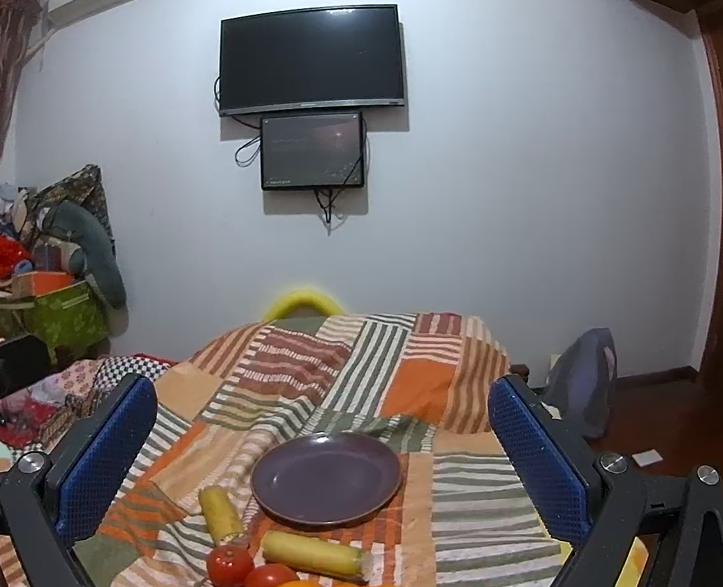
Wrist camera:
Work out how far point [29, 399] is from the camera's viewpoint. Report lengths in m. Format: JSON
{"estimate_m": 0.79}
So how far away from us is point [500, 287] in this picture? Report lengths in m. Format: JSON
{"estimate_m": 1.57}
Work out how far point [464, 177] is from the camera's viewpoint. Report lengths in m. Format: JSON
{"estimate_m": 1.47}
Which is the far one, point [430, 526] or point [465, 68]? Format: JSON
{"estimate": "point [465, 68]"}
Point [309, 508] is how far from the camera? Report lengths in m. Format: JSON
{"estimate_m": 0.42}
what is distance between point [309, 508] and point [430, 526]
Report lengths in m. Format: JSON
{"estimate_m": 0.14}
